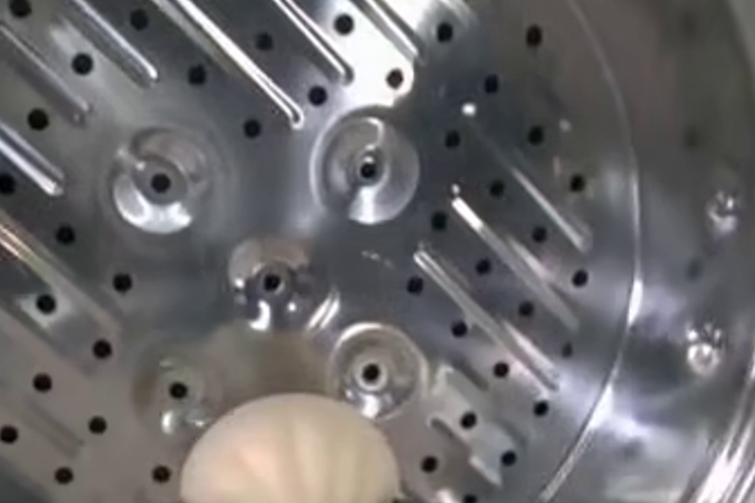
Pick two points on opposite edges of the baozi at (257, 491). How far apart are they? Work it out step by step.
True size ≈ 7.0 cm
Edges: (180, 493), (398, 489)
Apparent size = √((398 − 180)² + (493 − 489)²) = 218 px
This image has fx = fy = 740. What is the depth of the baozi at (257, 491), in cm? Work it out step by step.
Distance = focal length × true size ÷ apparent size = 740 × 7.0 ÷ 218 = 23.8 cm
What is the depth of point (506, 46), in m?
0.258
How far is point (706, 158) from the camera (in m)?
0.233
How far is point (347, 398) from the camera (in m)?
0.281
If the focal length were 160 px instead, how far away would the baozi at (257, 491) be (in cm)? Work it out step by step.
Distance = focal length × true size ÷ apparent size = 160 × 7.0 ÷ 218 = 5.1 cm
